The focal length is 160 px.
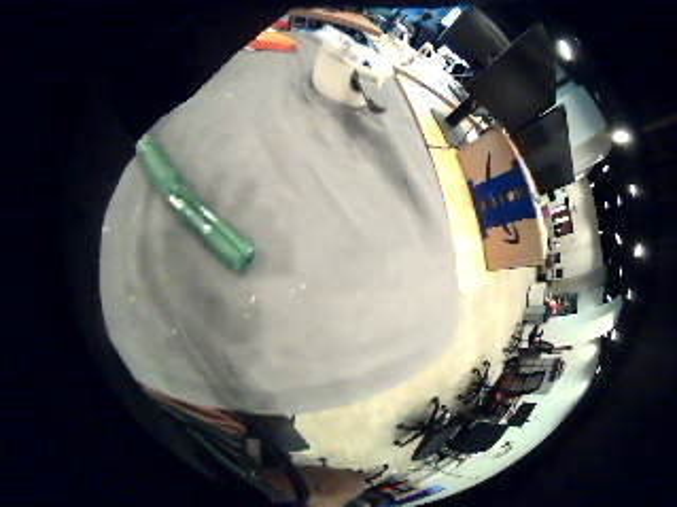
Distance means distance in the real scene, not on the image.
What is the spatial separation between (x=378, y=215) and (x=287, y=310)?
0.491 ft

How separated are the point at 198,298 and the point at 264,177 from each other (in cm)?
13.4

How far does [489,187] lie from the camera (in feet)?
1.051

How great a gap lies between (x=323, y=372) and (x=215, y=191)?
0.215m

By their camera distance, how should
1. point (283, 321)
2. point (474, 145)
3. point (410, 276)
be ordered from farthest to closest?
1. point (474, 145)
2. point (410, 276)
3. point (283, 321)

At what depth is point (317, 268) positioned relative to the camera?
16.6 cm

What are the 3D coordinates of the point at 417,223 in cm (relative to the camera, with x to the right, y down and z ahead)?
(11.5, -4.1, 22.2)

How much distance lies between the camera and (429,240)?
0.228 m

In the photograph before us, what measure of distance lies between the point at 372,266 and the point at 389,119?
269 mm

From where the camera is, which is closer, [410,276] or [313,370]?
[313,370]

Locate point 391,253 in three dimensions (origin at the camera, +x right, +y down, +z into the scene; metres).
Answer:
(0.067, 0.001, 0.201)

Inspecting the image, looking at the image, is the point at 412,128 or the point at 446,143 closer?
the point at 412,128

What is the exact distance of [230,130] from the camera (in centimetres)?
13.5

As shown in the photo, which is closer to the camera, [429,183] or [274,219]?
[274,219]

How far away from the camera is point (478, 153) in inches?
12.64

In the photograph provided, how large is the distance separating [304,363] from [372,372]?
8.5 centimetres

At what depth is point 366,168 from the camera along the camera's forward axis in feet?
0.656

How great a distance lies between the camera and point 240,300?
13.4 cm

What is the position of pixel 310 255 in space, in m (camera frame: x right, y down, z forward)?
(-0.028, 0.002, 0.164)

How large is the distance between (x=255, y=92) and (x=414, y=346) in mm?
430

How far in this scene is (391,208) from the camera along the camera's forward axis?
0.677 ft

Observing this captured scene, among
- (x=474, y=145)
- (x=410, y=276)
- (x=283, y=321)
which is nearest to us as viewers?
(x=283, y=321)

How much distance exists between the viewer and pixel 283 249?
153 mm
